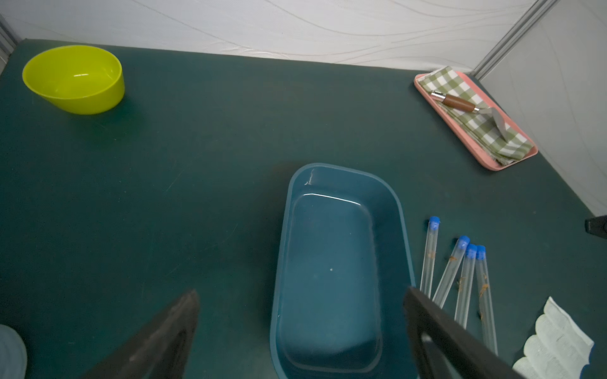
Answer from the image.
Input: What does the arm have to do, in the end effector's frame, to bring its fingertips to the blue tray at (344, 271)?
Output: right by 63 mm, down by 154 mm, forward by 153 mm
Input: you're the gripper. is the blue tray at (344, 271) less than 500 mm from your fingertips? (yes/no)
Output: yes
